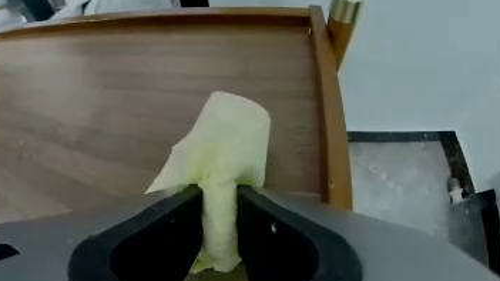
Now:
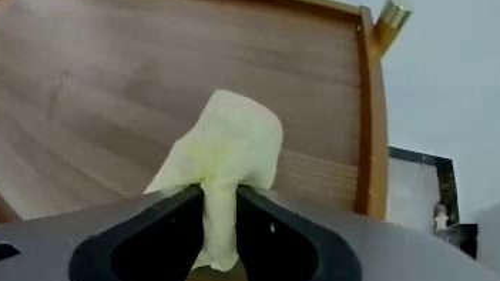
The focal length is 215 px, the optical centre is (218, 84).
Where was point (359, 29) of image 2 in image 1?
[310, 32]
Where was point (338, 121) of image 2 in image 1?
[296, 139]
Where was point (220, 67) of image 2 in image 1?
[170, 102]
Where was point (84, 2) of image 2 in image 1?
[45, 53]
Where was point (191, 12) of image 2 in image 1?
[142, 47]
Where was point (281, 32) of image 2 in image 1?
[230, 51]
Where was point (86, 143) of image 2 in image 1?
[55, 197]
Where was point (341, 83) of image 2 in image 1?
[296, 95]
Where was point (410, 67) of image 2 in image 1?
[389, 50]
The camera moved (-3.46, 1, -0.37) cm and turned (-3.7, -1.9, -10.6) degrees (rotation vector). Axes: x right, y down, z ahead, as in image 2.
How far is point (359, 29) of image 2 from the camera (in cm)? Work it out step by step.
In image 1: (310, 32)
Lens distortion: too large to triangulate
Depth by eye ≈ 18.3 cm
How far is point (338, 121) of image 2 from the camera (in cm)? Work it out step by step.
In image 1: (296, 139)
Lens distortion: too large to triangulate
Depth by eye ≈ 13.7 cm
